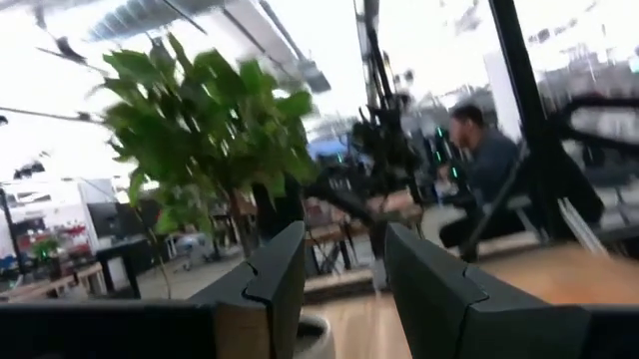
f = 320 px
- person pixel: <484, 165>
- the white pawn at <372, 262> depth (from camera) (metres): no white pawn visible
